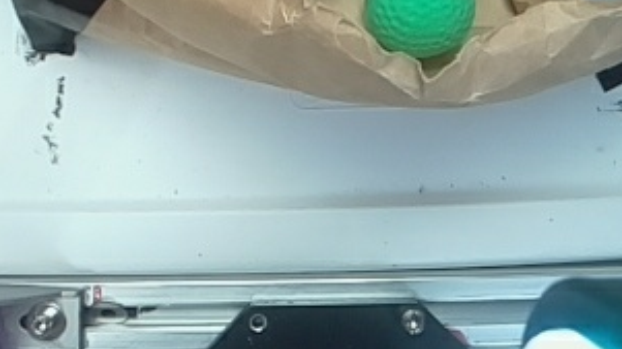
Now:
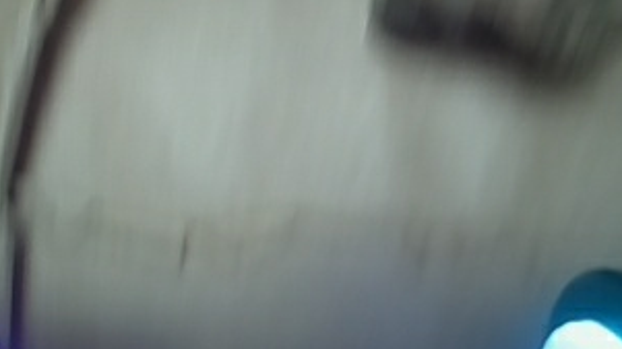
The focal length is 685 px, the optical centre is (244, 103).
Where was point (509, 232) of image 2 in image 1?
out of view
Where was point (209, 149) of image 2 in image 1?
out of view
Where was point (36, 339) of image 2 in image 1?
out of view
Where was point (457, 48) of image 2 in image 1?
out of view
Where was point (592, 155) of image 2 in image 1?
out of view
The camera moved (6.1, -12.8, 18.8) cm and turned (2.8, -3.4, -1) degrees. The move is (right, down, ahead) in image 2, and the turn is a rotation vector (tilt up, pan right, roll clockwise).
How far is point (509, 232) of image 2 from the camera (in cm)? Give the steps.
In image 1: out of view, so can't triangulate
Depth by eye ≈ 10.1 cm
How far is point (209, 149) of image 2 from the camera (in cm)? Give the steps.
In image 1: out of view, so can't triangulate
Depth by eye ≈ 10.6 cm
